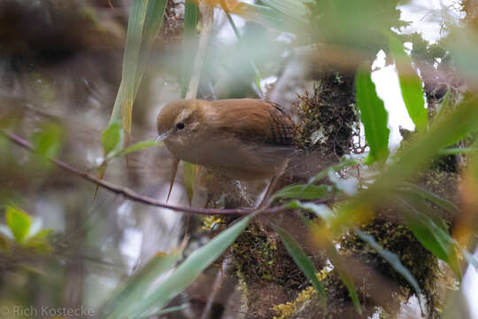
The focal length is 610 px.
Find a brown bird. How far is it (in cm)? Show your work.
Location: (228, 136)
Endpoints: (158, 125), (294, 146)
Apparent size = √((294 − 158)² + (146 − 125)²) = 138 px
Real size ≈ 9.1 cm
Distance from the camera = focal length × real size ÷ apparent size = 610 × 9.1 ÷ 138 = 40.2 cm
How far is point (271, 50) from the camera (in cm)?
46.1
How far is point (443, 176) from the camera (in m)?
0.308
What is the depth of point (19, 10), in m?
0.529
